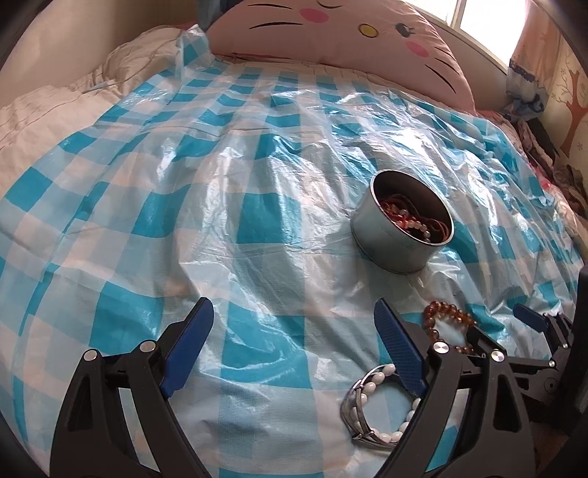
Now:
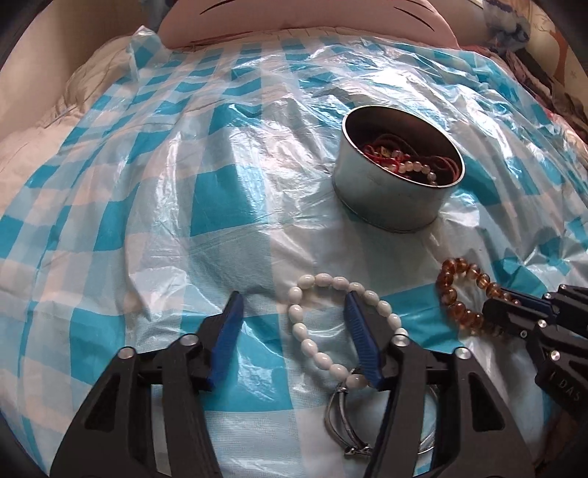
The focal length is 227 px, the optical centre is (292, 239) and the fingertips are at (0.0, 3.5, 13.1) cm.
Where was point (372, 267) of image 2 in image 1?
[373, 295]
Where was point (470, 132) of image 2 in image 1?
[465, 201]
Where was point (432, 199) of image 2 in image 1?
[424, 252]
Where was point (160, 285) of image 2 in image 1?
[209, 278]
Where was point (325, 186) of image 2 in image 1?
[345, 227]
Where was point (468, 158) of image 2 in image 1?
[458, 223]
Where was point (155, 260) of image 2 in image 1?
[203, 256]
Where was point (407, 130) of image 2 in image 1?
[416, 194]
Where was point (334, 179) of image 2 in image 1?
[353, 223]
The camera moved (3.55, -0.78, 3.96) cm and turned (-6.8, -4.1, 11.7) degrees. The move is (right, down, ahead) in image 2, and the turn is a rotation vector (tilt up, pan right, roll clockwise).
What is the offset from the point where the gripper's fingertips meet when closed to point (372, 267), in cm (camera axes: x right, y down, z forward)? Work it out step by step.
In image 1: (373, 295)
Lens distortion: too large to triangulate
Depth ≈ 13.2 cm
Right of the camera ≈ 4.9 cm
Down from the camera ≈ 1.7 cm
Offset = (right, down, depth) − fingertips = (4.9, 1.7, 13.2) − (0.0, 3.5, 13.1) = (4.9, -1.8, 0.1) cm
Between the fingers? maybe
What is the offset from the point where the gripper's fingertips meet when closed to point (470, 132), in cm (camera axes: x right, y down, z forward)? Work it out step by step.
In image 1: (465, 201)
Lens distortion: too large to triangulate
Depth ≈ 17.6 cm
Right of the camera ≈ 20.3 cm
Down from the camera ≈ -12.2 cm
Offset = (right, down, depth) − fingertips = (20.3, -12.2, 17.6) − (0.0, 3.5, 13.1) = (20.3, -15.7, 4.5) cm
Between the fingers? no
